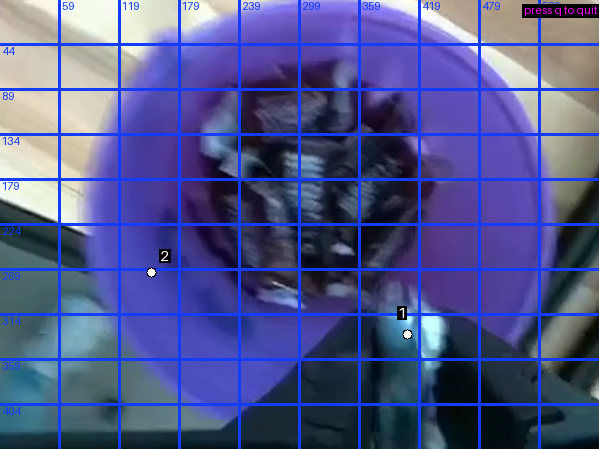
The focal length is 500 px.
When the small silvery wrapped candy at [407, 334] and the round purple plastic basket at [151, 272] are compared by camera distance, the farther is the round purple plastic basket.
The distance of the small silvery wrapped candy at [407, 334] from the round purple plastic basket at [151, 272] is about 0.126 meters.
